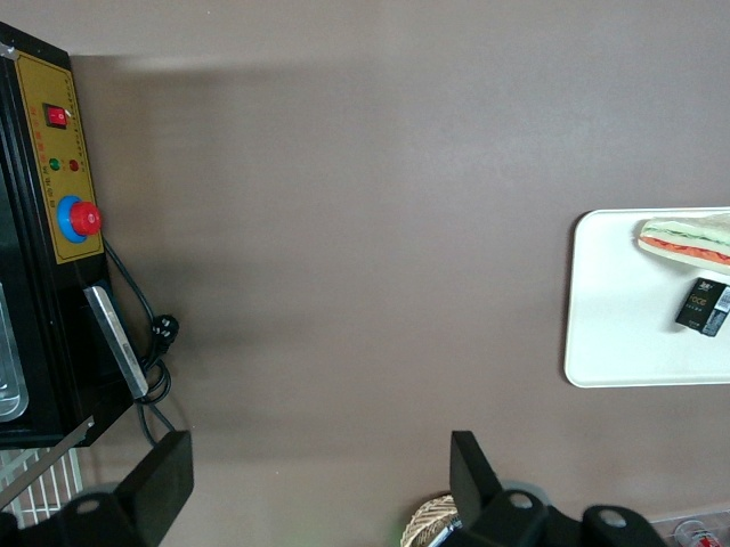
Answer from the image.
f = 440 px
- 3D dist the spot at pixel (561,176) to the spot at pixel (240,220): 431 millimetres.
- the spot at pixel (240,220) distance to camera: 591 millimetres.
- the spot at pixel (665,478) depth (from camera): 680 millimetres.
- the spot at pixel (653,478) distance to camera: 680 millimetres.
- greater camera distance (the spot at pixel (535,372), the spot at pixel (69,221)): The spot at pixel (535,372).
